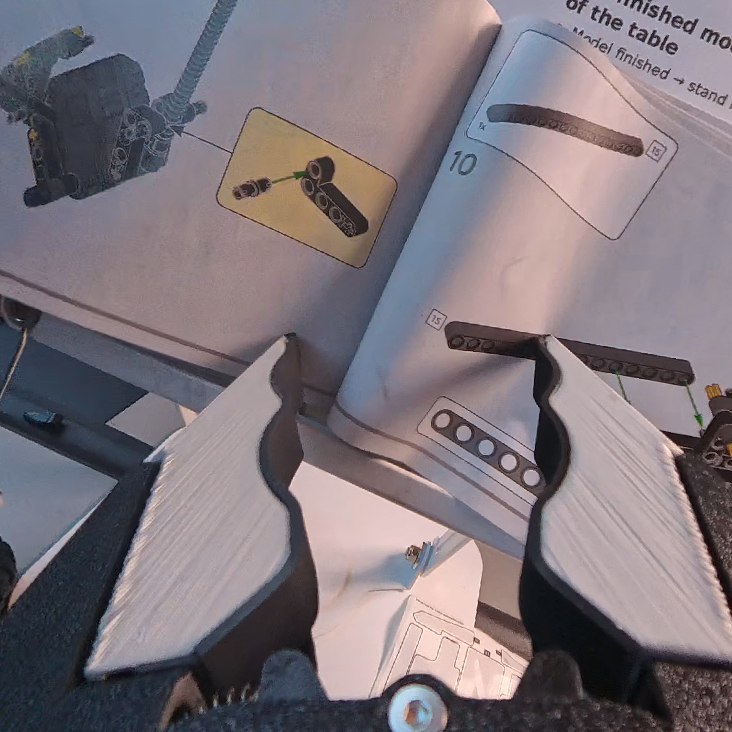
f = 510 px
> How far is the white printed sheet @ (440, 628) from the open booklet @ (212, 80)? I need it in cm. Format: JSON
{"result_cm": 27.9}
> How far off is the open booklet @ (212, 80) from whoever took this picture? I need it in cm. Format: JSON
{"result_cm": 15.2}
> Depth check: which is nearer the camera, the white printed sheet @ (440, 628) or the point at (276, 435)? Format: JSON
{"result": "point at (276, 435)"}
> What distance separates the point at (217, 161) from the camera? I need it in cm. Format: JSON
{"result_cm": 15.3}
